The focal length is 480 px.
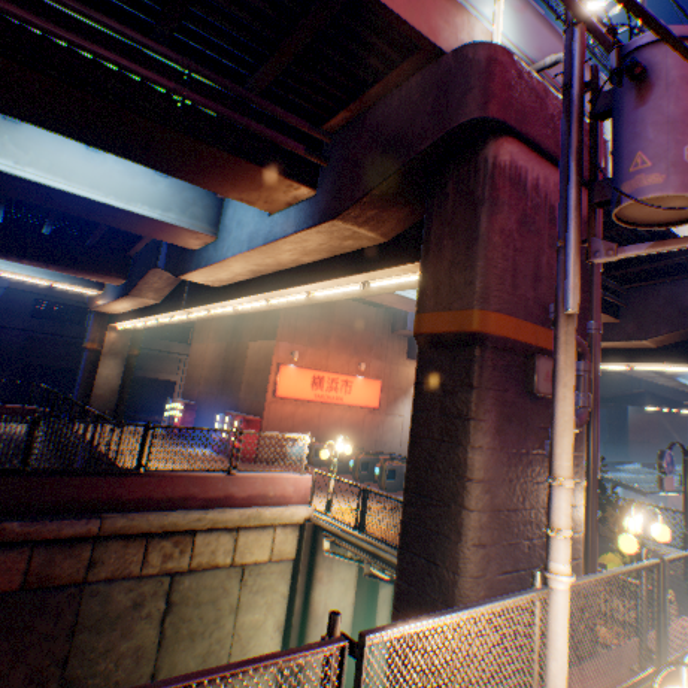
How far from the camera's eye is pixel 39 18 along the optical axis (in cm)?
666

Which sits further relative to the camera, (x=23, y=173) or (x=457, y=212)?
(x=23, y=173)

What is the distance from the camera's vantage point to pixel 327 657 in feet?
10.3

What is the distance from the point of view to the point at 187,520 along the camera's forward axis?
13.2 meters

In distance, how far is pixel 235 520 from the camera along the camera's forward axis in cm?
1395

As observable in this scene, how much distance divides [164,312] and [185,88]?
1567 centimetres

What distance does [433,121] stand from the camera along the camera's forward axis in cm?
721

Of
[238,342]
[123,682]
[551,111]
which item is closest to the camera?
[551,111]

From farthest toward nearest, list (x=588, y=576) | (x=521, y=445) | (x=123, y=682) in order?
(x=123, y=682)
(x=521, y=445)
(x=588, y=576)

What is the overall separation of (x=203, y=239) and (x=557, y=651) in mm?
13378

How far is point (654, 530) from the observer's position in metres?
8.37

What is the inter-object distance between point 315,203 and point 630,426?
58.9 meters

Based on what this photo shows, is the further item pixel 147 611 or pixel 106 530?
pixel 147 611

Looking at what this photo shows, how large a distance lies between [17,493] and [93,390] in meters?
22.1

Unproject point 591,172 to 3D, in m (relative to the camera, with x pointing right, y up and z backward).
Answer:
(2.52, 1.75, -4.57)

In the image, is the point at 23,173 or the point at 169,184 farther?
the point at 169,184

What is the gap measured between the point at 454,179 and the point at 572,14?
2907 mm

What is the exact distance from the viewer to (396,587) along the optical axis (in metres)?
7.30

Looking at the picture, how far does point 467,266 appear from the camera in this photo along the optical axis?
22.7ft

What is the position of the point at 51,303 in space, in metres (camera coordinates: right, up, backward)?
(-23.98, 3.54, -40.31)

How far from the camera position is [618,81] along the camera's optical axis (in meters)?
4.17

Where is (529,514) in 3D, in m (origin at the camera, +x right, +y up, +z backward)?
(2.70, -2.42, -7.10)

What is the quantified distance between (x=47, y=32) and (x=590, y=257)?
8.05m
